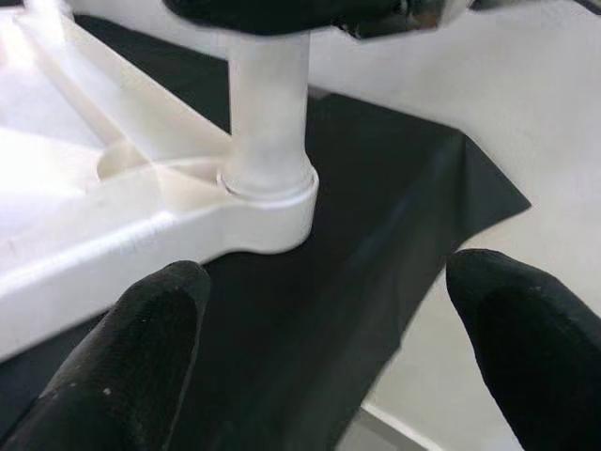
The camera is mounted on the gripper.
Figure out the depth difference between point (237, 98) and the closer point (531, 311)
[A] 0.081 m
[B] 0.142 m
B
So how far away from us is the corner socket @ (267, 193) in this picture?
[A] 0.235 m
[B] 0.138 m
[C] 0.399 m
A
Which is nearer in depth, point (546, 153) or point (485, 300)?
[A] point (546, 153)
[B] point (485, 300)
B
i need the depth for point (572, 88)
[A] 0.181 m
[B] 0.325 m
B
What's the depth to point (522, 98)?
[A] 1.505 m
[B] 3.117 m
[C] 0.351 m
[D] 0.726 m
C
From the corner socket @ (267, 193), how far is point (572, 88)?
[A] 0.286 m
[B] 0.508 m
A
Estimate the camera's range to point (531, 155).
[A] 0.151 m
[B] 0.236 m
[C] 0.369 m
C
